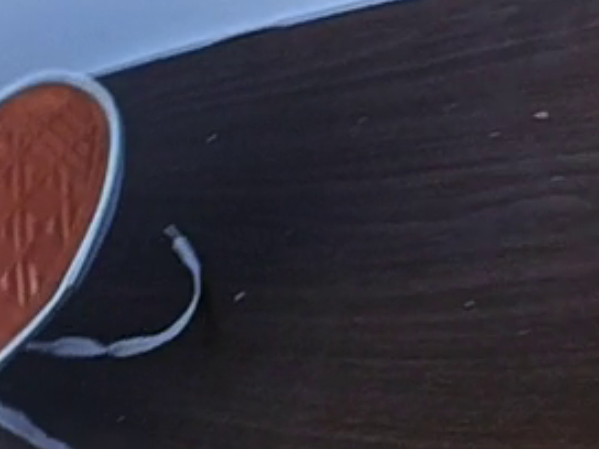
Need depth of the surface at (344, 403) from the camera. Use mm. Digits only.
396
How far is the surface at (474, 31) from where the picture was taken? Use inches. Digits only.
20.8
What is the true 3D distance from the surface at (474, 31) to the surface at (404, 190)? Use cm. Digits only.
14.7
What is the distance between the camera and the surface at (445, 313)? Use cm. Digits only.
39.8
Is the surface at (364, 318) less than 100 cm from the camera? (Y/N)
Y
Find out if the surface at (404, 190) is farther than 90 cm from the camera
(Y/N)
N
